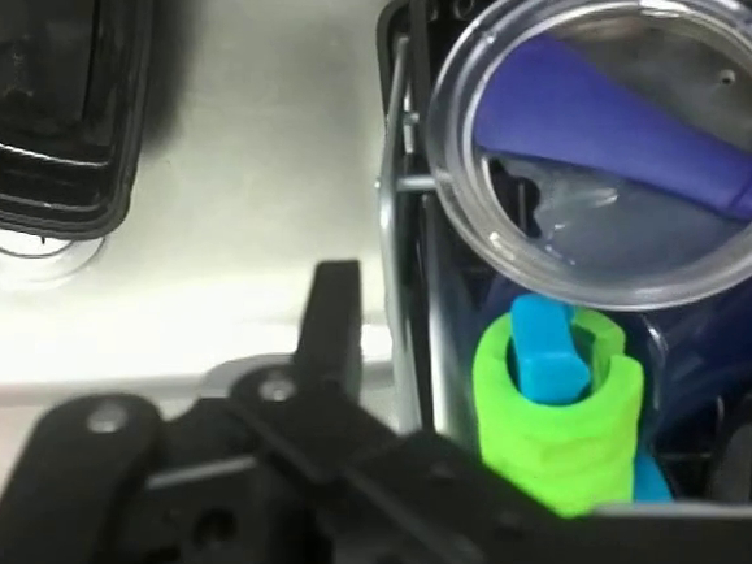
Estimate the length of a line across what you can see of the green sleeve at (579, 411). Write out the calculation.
Real span ≈ 3.5 cm
Opposite edges: (476, 417), (640, 409)
Span in pixels = √((640 − 476)² + (417 − 409)²) = 164 px
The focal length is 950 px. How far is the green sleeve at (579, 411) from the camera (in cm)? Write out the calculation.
Depth = focal length × real span / span in pixels = 950 × 3.5 / 164 = 20.3 cm
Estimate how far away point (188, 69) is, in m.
0.56
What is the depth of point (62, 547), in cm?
8.8
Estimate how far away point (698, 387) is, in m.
0.24
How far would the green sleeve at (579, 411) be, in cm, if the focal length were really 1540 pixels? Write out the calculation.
Depth = focal length × real span / span in pixels = 1540 × 3.5 / 164 = 32.9 cm
